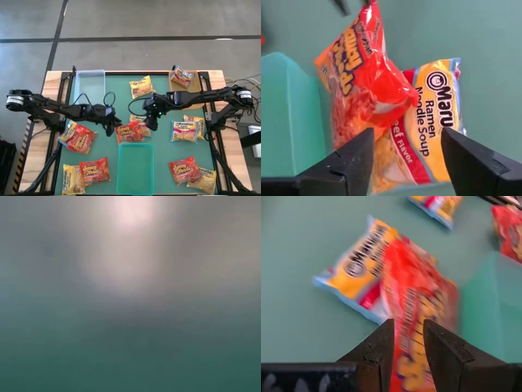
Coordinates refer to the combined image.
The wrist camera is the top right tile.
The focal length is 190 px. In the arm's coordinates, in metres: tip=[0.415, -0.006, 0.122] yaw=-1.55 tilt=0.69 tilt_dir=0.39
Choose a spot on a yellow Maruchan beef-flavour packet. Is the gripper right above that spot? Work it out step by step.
Yellow Maruchan beef-flavour packet: at (434, 118)
Where the gripper would land: (429, 148)
Offset right in the picture ≈ 0.006 m
Offset up in the picture ≈ 0.028 m
Picture right, in the arm's axes = (cos(yaw), sin(yaw)) = (cos(-1.55), sin(-1.55)) = (0.021, -1.000)
Picture up, in the arm's axes = (-sin(yaw), cos(yaw)) = (1.000, 0.021)
Move = offset right * picture right + offset up * picture up = 0.006 * (0.021, -1.000) + 0.028 * (1.000, 0.021) = (0.028, -0.005) m
Goal = tip + move = (0.415, -0.006) + (0.028, -0.005) = (0.443, -0.011) m
Distance to move = sqrt(0.028^2 + (-0.005)^2) = 0.028 m
Lined up (within 0.02 m)? 0.028 >= 0.02, so no
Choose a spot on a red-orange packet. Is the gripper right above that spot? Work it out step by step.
Red-orange packet: at (363, 76)
Where the gripper would land: (429, 148)
Offset right in the picture ≈ -0.054 m
Offset up in the picture ≈ 0.064 m
Picture right, in the arm's axes = (cos(yaw), sin(yaw)) = (cos(-1.55), sin(-1.55)) = (0.021, -1.000)
Picture up, in the arm's axes = (-sin(yaw), cos(yaw)) = (1.000, 0.021)
Move = offset right * picture right + offset up * picture up = -0.054 * (0.021, -1.000) + 0.064 * (1.000, 0.021) = (0.063, 0.055) m
Goal = tip + move = (0.415, -0.006) + (0.063, 0.055) = (0.478, 0.049) m
Distance to move = sqrt(0.063^2 + 0.055^2) = 0.084 m
Lined up (within 0.02 m)? 0.084 >= 0.02, so no
